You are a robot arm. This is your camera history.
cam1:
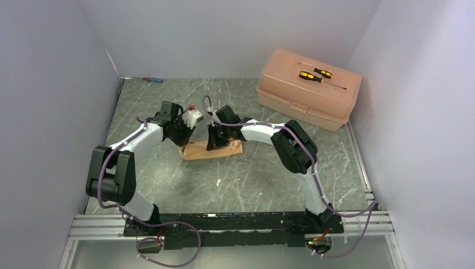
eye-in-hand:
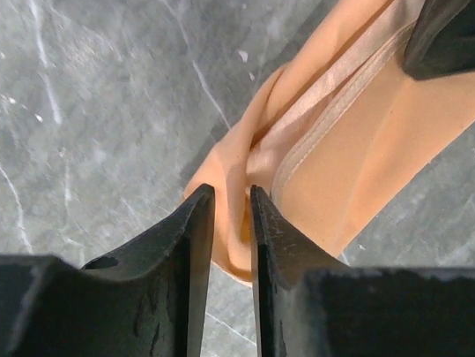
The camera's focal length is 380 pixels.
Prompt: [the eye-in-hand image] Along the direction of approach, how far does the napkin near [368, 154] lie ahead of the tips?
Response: 1.2 inches.

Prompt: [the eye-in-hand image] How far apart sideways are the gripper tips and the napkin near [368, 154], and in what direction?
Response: Approximately 2.5 inches to the right.

